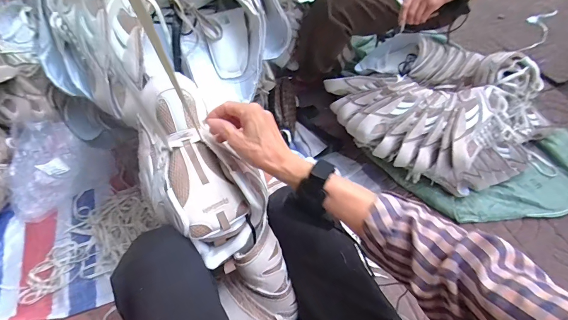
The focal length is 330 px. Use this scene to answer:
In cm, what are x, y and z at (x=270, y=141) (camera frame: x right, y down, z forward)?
(-1.6, -2.1, 38.9)

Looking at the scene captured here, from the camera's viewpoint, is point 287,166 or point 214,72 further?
point 214,72

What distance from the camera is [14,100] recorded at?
1028 millimetres

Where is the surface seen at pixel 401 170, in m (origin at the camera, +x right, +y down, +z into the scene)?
(0.364, 0.034, 1.026)

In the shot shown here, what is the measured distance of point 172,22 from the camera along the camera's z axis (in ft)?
2.129

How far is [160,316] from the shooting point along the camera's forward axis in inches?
15.43

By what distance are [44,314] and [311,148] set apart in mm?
853

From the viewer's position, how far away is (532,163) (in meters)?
1.028

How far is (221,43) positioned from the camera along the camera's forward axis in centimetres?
67.0

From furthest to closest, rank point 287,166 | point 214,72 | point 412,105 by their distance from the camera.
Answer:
point 412,105 > point 214,72 > point 287,166

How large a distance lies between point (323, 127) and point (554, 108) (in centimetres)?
81.6

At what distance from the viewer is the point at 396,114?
88.3 cm

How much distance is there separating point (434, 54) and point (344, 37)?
266 mm

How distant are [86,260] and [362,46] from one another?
4.173ft

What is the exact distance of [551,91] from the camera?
1.148m

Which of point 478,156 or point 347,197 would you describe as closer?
point 347,197

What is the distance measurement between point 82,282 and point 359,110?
86.9cm

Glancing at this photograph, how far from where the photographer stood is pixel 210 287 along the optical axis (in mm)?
446

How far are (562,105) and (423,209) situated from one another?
1.203m

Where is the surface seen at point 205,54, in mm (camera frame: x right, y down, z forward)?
(-160, -215, 678)

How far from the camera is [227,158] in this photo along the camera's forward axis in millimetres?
445

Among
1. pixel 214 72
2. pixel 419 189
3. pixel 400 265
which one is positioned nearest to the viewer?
pixel 400 265
